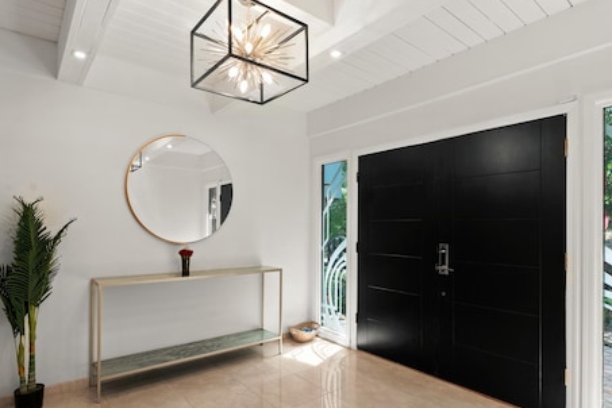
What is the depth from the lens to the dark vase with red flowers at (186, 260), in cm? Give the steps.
Edge pixels: (186, 247), (186, 276)
Real size across the view ≈ 26.0 cm
Size in the image = 276 - 247 = 29 px
Focal length ≈ 370 px
Depth = focal length * real size / size in the image = 370 * 26.0 / 29 = 331.7 cm
